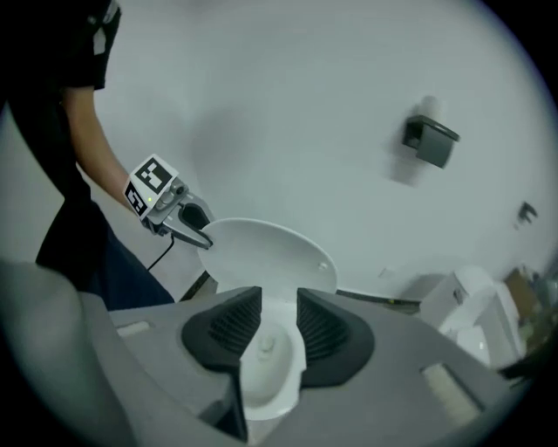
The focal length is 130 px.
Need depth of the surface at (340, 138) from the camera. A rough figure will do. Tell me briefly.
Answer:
The surface at (340, 138) is at a depth of 42cm.
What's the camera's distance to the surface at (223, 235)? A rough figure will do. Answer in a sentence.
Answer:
The distance from the camera to the surface at (223, 235) comes out to 23cm.
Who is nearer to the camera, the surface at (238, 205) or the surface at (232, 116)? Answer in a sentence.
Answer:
In the comparison between the surface at (238, 205) and the surface at (232, 116), the closer to the camera is the surface at (232, 116).
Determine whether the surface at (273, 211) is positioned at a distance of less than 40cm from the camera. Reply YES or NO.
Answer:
NO
